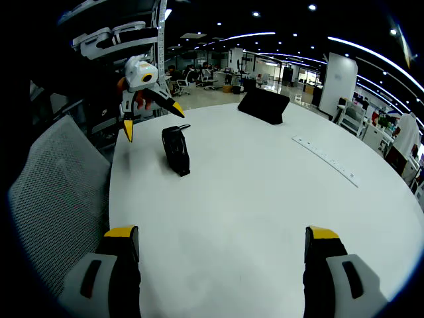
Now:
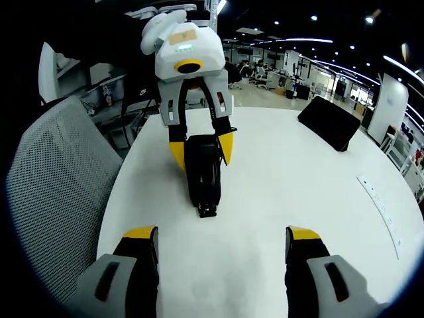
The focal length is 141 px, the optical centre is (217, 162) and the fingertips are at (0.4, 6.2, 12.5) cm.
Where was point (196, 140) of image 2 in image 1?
[167, 130]
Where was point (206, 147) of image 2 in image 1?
[174, 131]
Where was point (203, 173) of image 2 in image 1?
[178, 145]
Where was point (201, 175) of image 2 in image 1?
[177, 146]
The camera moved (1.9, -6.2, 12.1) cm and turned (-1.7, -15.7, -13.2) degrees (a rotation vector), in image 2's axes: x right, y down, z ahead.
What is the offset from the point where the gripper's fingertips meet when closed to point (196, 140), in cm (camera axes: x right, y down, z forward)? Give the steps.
In image 1: (167, 130)
Lens distortion: too large to triangulate
Depth ~ 18.4 cm
Right of the camera = (x - centre x) * depth / focal length = (196 - 217) * 18.4 / 141 = -2.7 cm
Down from the camera = (y - centre y) * depth / focal length = (140 - 162) * 18.4 / 141 = -2.9 cm
From the fingertips = (right, down, depth) - fingertips = (-2.7, -2.9, 18.4) - (0.4, 6.2, 12.5) = (-3.1, -9.1, 5.9) cm
Would the fingertips close on that exact spot? no
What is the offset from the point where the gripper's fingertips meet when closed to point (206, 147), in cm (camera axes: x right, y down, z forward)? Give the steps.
In image 1: (174, 131)
Lens distortion: too large to triangulate
Depth ~ 17.1 cm
Right of the camera = (x - centre x) * depth / focal length = (206 - 217) * 17.1 / 141 = -1.3 cm
Down from the camera = (y - centre y) * depth / focal length = (147 - 162) * 17.1 / 141 = -1.8 cm
From the fingertips = (right, down, depth) - fingertips = (-1.3, -1.8, 17.1) - (0.4, 6.2, 12.5) = (-1.7, -8.0, 4.6) cm
Would the fingertips close on that exact spot? no
